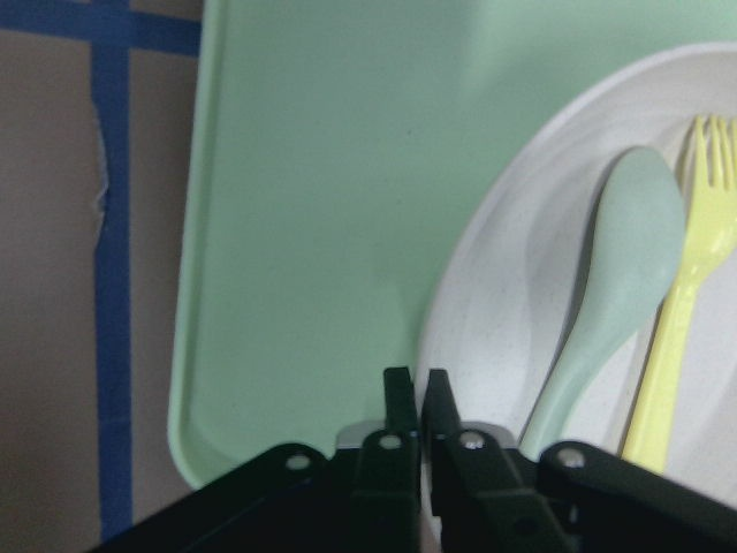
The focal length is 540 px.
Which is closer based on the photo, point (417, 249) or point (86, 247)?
point (86, 247)

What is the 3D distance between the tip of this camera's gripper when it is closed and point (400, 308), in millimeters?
54

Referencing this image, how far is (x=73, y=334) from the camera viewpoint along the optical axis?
174 millimetres

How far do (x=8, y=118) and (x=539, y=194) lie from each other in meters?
0.16

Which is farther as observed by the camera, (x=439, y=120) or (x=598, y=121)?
(x=439, y=120)

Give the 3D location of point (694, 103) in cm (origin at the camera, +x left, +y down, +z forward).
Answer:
(-10.4, -5.7, 17.6)

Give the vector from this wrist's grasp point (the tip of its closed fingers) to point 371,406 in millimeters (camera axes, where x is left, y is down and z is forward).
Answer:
(14, 12, 49)

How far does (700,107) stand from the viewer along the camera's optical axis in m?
0.18

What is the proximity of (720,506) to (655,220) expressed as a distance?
0.369ft

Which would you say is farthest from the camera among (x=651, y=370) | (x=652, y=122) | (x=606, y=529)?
(x=651, y=370)

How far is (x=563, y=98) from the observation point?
205mm

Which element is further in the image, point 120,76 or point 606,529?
point 120,76

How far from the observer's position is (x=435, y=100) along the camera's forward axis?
0.20 m

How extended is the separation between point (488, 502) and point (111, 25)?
0.546 feet

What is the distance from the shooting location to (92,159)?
0.17 m

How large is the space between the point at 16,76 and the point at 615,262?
0.639 feet

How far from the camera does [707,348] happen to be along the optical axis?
213mm

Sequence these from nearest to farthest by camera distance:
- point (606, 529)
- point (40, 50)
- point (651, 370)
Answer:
point (606, 529) → point (40, 50) → point (651, 370)

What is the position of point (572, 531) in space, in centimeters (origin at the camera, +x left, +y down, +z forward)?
(-2.9, 3.8, 8.0)

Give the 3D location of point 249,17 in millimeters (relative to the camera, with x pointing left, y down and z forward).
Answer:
(42, -83, 173)

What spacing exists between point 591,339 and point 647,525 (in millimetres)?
98

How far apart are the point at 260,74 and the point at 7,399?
0.434 ft

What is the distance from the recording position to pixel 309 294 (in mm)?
196

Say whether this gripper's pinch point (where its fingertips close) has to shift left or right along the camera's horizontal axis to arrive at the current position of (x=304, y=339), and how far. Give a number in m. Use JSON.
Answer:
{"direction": "left", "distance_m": 0.039}

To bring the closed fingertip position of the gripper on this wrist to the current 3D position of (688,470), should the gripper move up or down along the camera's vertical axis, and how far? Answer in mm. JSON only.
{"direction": "down", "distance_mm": 42}

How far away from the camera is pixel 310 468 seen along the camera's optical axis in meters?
0.10

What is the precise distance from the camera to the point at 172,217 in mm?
180
